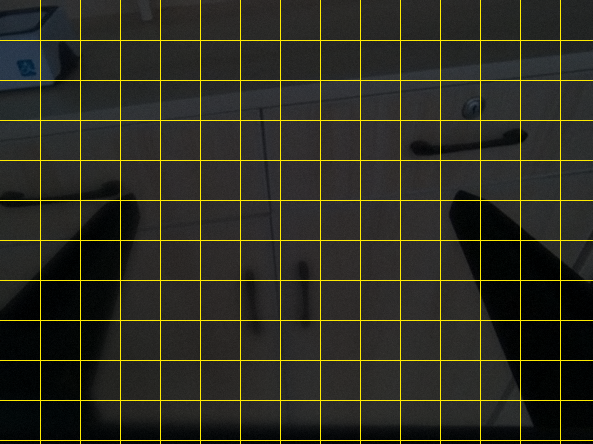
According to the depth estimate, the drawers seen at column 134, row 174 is 41.9 cm from the camera.
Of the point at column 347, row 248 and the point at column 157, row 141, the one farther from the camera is the point at column 347, row 248.
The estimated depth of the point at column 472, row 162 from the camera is 51.5 cm.
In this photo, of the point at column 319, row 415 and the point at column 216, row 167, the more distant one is the point at column 319, row 415.
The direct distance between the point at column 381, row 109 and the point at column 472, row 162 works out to 16.0 cm.
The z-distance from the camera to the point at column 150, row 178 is 42.5 cm.
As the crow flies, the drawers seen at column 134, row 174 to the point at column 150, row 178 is 1.7 cm.
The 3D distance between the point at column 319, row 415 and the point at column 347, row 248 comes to 49.4 cm.
